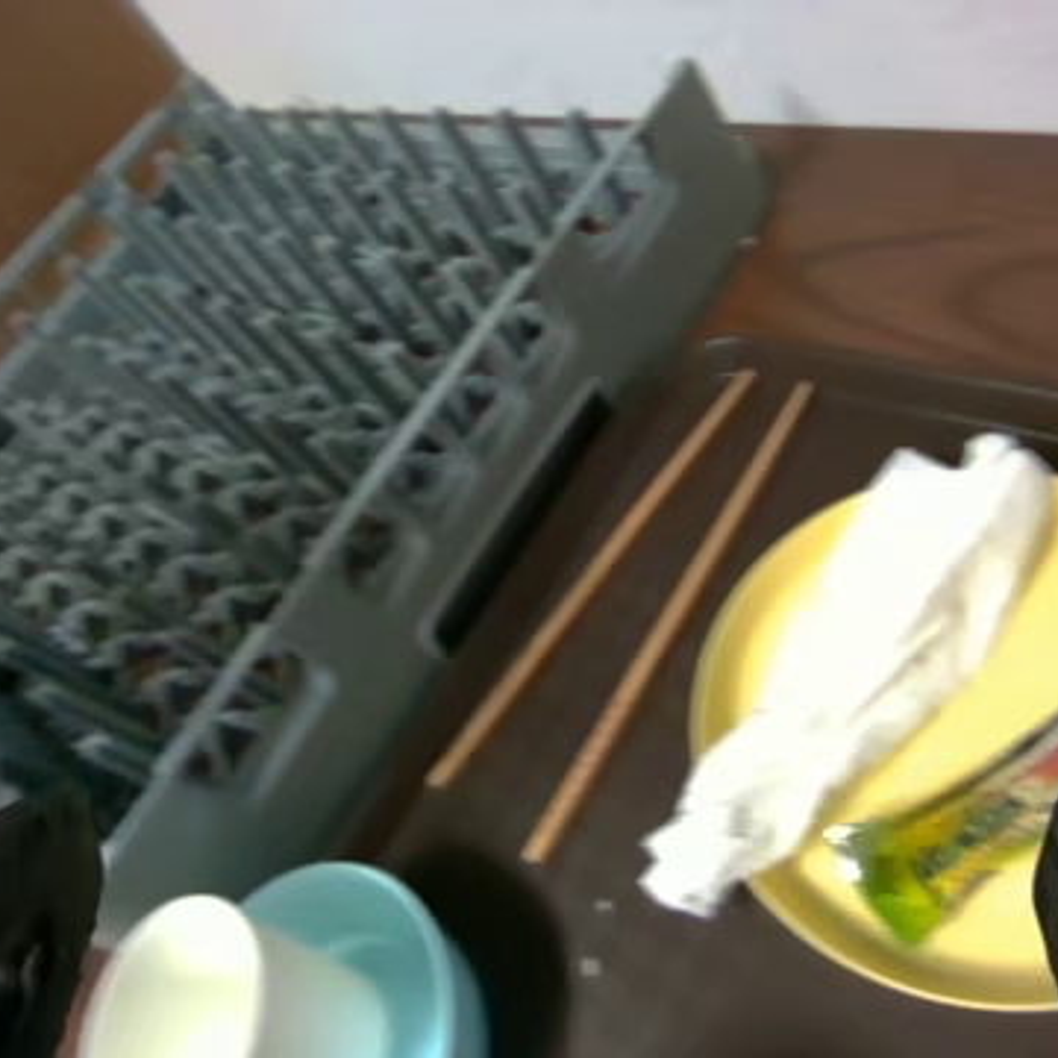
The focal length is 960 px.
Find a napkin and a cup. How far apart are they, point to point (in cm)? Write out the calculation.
Napkin: pixel (889, 636), depth ≈ 32.6 cm
Cup: pixel (216, 988), depth ≈ 31.6 cm
Gap in the image plane ≈ 25.6 cm
Depth gap = 32.6 − 31.6 = 1.0 cm
Straight-line distance = √(gap in the image plane² + depth gap²) = √(25.6² + 1.0²) = 25.6 cm
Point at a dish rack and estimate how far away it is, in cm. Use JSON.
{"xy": [142, 542], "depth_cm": 57.0}
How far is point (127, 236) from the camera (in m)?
0.730
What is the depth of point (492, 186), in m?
0.583
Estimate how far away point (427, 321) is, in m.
0.564
